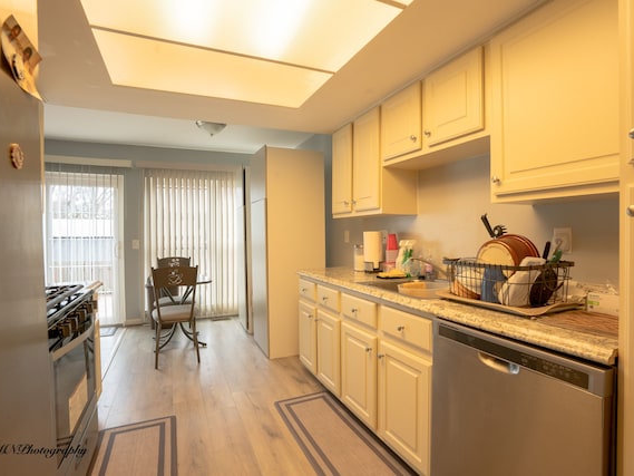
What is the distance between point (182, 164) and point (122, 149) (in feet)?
2.62

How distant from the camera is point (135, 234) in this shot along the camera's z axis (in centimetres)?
460

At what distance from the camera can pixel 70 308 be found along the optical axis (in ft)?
4.90

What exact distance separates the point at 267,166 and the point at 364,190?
3.57 ft

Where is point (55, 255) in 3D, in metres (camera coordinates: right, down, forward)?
(-3.30, 0.23, 4.20)

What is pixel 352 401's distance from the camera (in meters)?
2.12

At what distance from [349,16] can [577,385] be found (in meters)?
1.84

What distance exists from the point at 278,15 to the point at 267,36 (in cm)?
17

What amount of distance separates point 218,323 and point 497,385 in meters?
4.06

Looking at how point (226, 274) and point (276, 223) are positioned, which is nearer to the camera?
point (276, 223)

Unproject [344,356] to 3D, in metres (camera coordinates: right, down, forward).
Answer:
(0.18, 0.78, 2.21)

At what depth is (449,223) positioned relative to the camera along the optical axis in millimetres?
2221

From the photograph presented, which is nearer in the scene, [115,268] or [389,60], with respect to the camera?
[389,60]

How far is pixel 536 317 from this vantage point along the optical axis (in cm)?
123

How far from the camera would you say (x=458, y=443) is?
1315mm

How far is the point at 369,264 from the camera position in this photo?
8.90 feet

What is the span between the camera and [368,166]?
258 centimetres

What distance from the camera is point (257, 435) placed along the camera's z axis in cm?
206

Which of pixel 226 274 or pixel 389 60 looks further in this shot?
pixel 226 274

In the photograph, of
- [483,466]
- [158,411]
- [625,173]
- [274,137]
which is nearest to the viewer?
[625,173]

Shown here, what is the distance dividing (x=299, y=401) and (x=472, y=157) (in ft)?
6.69

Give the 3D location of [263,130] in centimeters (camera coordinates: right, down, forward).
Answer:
(-63, -126, 395)

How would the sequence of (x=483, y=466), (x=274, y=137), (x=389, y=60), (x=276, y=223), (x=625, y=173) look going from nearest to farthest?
(x=625, y=173)
(x=483, y=466)
(x=389, y=60)
(x=276, y=223)
(x=274, y=137)
